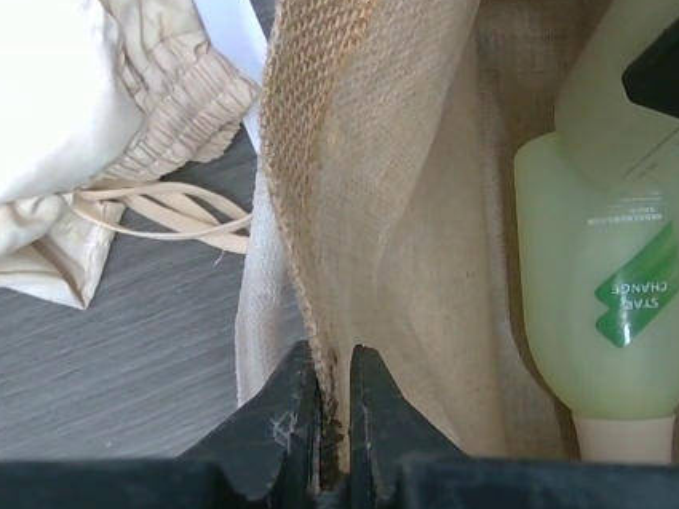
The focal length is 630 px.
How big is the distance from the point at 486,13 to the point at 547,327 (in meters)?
0.180

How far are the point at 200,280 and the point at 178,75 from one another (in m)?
0.111

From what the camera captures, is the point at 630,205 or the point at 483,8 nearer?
the point at 630,205

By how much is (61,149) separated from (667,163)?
24.7 centimetres

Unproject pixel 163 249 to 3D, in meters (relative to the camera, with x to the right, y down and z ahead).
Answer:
(-0.098, -0.002, 0.351)

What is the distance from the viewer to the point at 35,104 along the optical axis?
25.5cm

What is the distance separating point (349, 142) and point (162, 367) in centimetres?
23.2

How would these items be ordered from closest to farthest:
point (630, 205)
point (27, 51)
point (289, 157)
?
point (289, 157)
point (27, 51)
point (630, 205)

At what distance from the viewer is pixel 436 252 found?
0.279 meters

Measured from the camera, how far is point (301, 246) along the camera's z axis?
132 mm

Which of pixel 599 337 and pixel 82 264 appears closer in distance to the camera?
pixel 599 337

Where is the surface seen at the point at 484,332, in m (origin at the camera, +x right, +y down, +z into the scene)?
(0.072, 0.039, 0.311)

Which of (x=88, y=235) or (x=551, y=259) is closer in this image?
(x=551, y=259)

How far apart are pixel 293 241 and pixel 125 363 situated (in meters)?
0.249

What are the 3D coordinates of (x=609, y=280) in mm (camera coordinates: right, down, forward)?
(123, 12, 284)

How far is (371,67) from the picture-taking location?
0.150 meters

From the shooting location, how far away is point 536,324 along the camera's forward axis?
309 millimetres

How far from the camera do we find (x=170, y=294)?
0.348 metres

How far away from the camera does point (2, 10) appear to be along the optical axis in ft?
0.787

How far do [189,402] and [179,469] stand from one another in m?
0.325

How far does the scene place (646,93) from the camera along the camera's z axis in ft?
0.644

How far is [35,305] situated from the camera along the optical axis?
349mm

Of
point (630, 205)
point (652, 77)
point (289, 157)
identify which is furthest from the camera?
point (630, 205)
